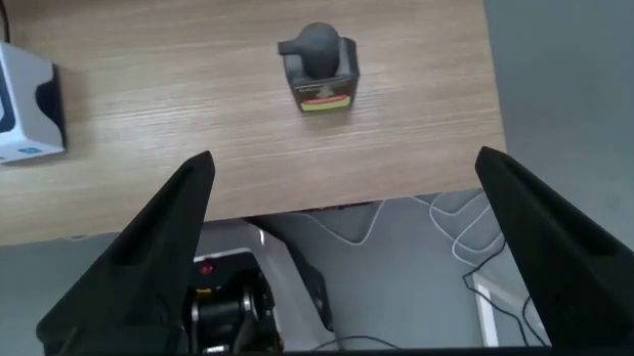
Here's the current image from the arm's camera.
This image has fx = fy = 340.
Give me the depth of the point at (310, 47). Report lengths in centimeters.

24.7 centimeters

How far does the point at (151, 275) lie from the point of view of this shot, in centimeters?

7.5 centimeters

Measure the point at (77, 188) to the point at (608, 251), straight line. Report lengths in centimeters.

47.1 centimeters

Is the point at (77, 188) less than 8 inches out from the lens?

no

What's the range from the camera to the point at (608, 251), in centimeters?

7.5 centimeters

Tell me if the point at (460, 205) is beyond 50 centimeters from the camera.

yes

